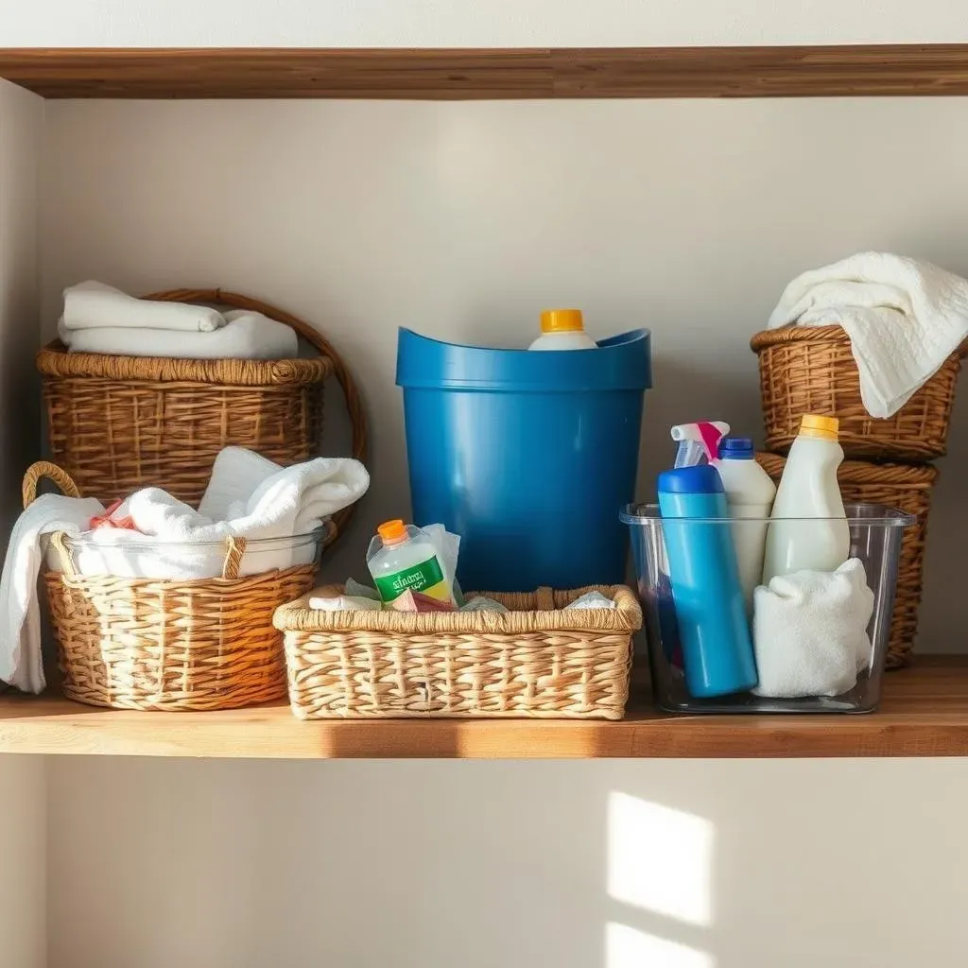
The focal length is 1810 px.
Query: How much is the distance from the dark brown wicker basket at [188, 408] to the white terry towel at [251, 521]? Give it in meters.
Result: 0.21
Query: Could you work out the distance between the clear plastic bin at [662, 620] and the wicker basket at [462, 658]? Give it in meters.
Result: 0.20
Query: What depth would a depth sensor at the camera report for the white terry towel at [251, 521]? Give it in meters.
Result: 1.70
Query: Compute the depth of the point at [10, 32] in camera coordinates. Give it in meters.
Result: 1.70
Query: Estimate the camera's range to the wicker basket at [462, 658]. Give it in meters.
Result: 1.66
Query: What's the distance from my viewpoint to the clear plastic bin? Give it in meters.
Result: 1.73
